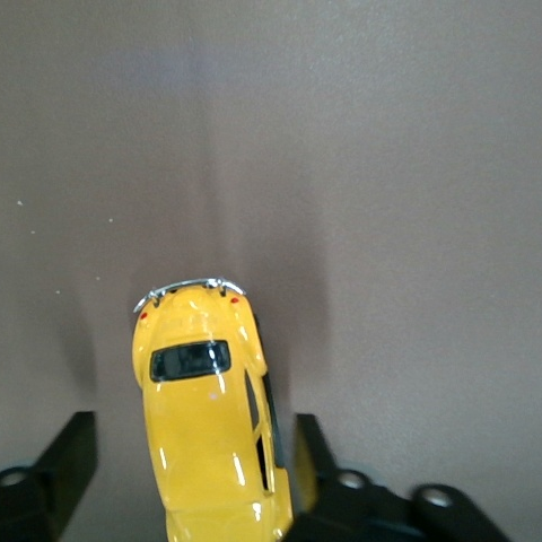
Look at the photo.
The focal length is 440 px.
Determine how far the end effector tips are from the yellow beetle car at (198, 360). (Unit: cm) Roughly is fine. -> Measured at the fingertips, my distance to the yellow beetle car at (198, 360) is 4 centimeters.
